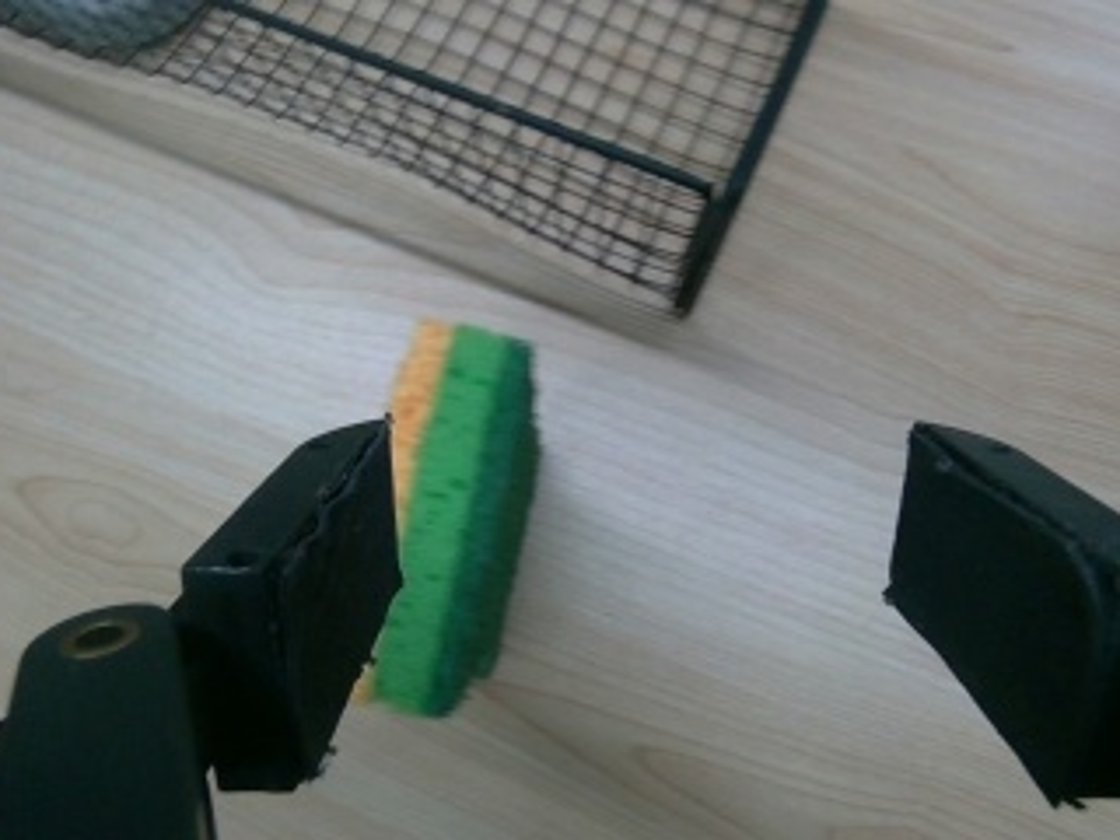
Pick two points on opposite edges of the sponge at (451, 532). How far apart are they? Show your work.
Real size ≈ 7.5 cm
Edges: (430, 716), (476, 327)
Size in pixels = √((476 − 430)² + (716 − 327)²) = 392 px
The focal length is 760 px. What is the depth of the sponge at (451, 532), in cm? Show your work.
Depth = focal length × real size / size in pixels = 760 × 7.5 / 392 = 14.5 cm
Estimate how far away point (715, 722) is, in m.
0.225
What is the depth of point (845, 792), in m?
0.220
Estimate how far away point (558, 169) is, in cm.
27.2
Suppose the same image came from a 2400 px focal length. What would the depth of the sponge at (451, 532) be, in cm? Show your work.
Depth = focal length × real size / size in pixels = 2400 × 7.5 / 392 = 45.9 cm
